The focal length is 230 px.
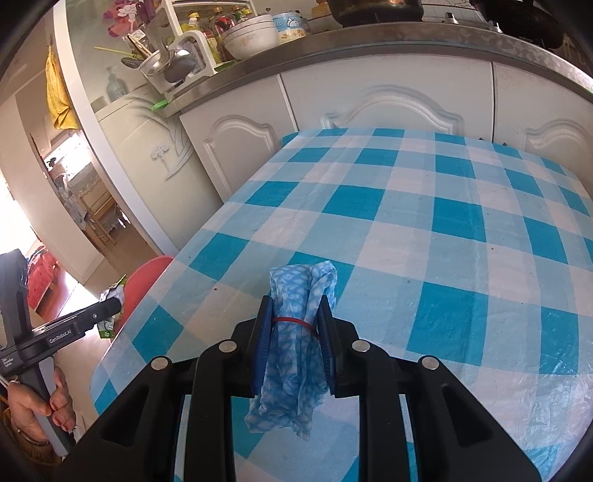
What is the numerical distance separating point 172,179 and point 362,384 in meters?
0.842

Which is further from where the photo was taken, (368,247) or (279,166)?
(279,166)

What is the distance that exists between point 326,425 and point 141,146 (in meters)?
0.833

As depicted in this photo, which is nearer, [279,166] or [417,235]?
[417,235]

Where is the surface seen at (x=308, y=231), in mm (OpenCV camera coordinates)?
(10, -14, 224)

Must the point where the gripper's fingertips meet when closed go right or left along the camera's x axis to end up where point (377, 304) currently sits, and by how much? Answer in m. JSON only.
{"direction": "right", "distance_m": 0.055}

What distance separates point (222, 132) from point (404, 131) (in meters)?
0.472

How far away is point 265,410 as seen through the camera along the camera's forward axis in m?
0.087

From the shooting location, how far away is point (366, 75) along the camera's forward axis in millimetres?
309

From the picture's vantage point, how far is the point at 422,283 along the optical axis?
0.152m

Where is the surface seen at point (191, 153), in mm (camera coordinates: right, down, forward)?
(-396, -343, 735)

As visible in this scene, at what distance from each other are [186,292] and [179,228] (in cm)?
65.4

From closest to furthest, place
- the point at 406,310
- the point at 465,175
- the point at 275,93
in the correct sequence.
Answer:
the point at 406,310 < the point at 465,175 < the point at 275,93

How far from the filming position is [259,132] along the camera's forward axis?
51.4cm

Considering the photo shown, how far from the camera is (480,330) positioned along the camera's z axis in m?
0.111

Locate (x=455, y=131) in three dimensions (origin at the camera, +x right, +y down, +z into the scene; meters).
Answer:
(0.286, -0.208, 0.302)

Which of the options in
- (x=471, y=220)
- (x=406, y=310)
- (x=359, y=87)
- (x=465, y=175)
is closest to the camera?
(x=406, y=310)

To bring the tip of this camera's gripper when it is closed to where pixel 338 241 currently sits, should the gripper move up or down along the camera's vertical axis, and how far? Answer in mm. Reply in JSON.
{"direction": "up", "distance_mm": 40}

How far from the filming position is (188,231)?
804 millimetres

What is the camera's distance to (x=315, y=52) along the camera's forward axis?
29.4 cm

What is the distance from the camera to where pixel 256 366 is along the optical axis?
7.2 cm

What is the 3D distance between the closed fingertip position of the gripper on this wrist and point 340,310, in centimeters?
4.2

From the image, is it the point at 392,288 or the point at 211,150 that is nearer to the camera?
the point at 392,288

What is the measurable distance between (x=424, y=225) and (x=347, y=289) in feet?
0.322

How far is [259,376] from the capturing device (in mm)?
72

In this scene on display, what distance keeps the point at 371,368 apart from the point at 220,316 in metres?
0.148

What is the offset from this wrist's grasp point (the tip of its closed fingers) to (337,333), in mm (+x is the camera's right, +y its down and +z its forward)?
(15, -1, -42)
